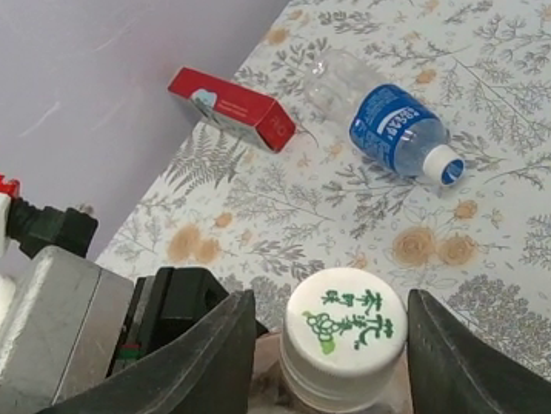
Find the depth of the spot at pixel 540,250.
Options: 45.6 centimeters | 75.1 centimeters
45.6 centimeters
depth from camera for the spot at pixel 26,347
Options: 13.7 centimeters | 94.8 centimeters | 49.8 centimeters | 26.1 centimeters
13.7 centimeters
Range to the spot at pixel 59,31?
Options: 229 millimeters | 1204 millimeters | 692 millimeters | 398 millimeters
692 millimeters
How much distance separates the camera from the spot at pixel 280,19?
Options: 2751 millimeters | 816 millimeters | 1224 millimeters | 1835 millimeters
816 millimeters
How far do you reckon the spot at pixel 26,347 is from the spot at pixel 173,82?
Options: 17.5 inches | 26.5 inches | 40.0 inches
26.5 inches
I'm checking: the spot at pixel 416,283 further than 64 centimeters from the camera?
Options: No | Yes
No
